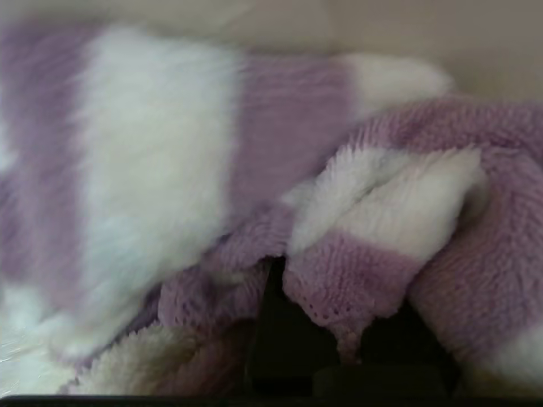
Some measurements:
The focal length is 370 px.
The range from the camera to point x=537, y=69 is 11.5 cm.
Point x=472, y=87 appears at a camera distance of 12.1 cm.
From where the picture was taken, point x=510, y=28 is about 10.1 cm away.
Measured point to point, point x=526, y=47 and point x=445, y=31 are 2.9 cm apart.
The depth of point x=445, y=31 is 10.2 cm.
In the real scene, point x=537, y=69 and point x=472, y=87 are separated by 2.0 cm, point to point.
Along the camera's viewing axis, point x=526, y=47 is 10.8 cm out.
